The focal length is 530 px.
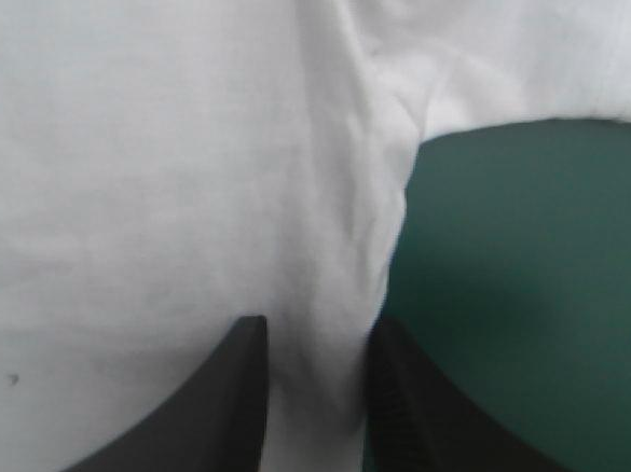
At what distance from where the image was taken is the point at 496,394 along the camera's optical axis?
0.131 meters

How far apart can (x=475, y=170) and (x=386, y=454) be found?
0.064 meters

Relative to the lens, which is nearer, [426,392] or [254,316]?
[426,392]

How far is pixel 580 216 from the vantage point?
12.2 cm

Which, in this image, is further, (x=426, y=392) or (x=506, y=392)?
(x=506, y=392)

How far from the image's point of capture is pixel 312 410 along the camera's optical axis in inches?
5.14

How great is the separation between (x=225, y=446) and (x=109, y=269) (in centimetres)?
6.6

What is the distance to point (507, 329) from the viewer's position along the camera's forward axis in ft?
0.419

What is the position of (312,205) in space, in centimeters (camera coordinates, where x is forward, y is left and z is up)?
(12.3, 0.1, 0.7)

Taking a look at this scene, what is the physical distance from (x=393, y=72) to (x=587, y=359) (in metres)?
0.081

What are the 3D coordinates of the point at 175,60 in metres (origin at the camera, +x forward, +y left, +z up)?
(0.116, 0.031, 0.039)

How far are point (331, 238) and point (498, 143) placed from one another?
0.044 meters

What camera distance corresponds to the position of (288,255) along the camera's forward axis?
0.124 m

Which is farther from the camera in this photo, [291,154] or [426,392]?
[291,154]

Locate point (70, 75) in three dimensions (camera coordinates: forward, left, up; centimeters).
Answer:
(11.6, 5.4, 3.5)

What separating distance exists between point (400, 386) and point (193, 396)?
1.32 inches

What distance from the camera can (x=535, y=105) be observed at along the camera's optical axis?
118 mm

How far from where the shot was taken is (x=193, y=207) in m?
0.123

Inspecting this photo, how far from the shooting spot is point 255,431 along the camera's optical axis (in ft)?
0.341

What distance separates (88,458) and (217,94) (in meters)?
0.078

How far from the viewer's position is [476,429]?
3.05 inches
